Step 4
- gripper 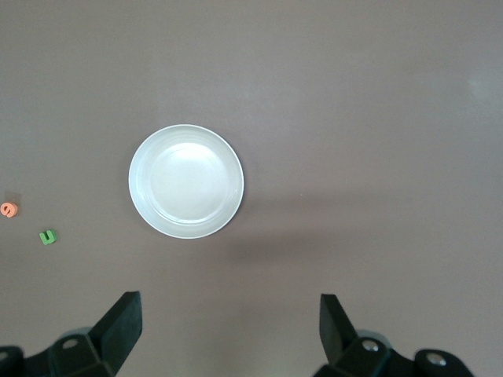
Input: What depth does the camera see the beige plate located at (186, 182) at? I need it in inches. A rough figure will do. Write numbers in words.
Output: twenty-one inches
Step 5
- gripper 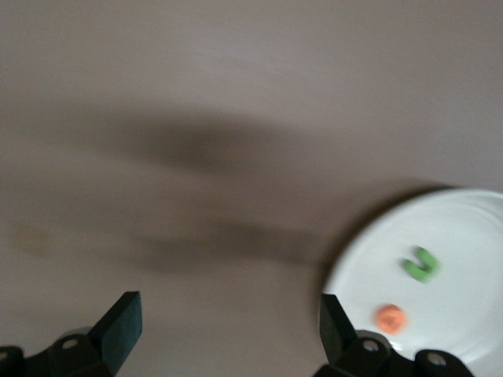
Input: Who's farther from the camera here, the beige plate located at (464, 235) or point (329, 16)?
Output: the beige plate located at (464, 235)
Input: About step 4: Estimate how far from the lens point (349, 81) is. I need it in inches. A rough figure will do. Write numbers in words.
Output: twenty-one inches
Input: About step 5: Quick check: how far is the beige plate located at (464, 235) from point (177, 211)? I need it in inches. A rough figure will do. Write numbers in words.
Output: nine inches
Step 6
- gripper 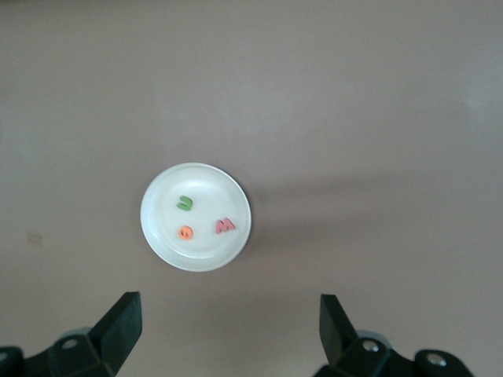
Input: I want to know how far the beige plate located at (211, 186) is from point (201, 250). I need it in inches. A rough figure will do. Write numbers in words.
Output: five inches
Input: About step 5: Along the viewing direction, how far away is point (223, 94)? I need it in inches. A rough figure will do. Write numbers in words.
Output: eight inches
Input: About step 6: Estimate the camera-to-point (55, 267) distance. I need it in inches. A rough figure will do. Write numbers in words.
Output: twenty-three inches
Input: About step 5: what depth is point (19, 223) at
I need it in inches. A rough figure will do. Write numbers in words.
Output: nine inches
